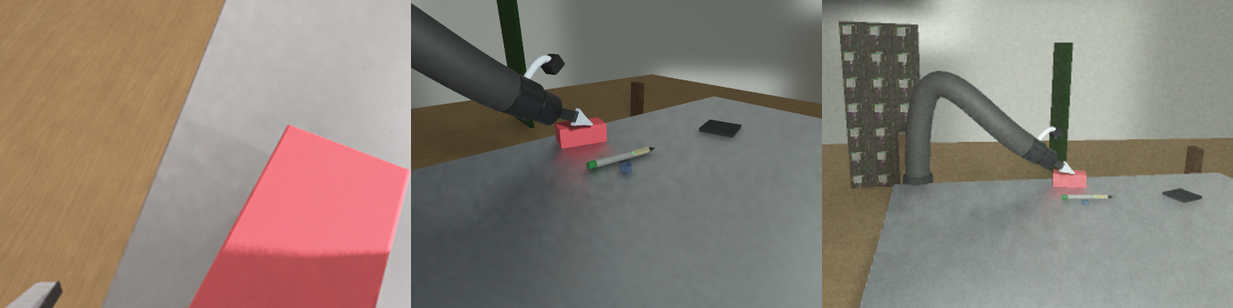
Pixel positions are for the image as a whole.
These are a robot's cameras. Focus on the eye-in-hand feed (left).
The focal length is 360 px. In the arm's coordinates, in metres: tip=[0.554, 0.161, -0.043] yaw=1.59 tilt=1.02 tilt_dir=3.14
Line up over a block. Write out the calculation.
Block: at (298, 260)
Spot straight below the gripper: (256, 289)
Offset right in the image: about 0.013 m
Offset up in the image: about 0.008 m
Image right, in the arm's axes = (cos(yaw), sin(yaw)) = (cos(1.59), sin(1.59)) = (-0.019, 1.000)
Image up, in the arm's axes = (-sin(yaw), cos(yaw)) = (-1.000, -0.019)
Move = offset right * image right + offset up * image up = 0.013 * (-0.019, 1.000) + 0.008 * (-1.000, -0.019) = (-0.008, 0.013) m
Goal = tip + move = (0.554, 0.161) + (-0.008, 0.013) = (0.546, 0.174) m
Distance to move = sqrt((-0.008)^2 + 0.013^2) = 0.015 m
Lined up before the move (within 0.02 m)? 0.015 < 0.02, so yes
